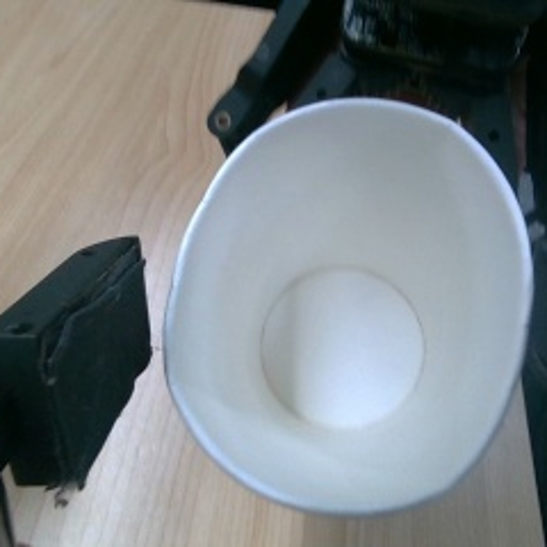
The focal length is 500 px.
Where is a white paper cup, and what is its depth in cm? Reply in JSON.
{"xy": [347, 313], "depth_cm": 13.1}
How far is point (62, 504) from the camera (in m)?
0.21
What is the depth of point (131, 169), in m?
0.32
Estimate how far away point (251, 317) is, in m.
0.13
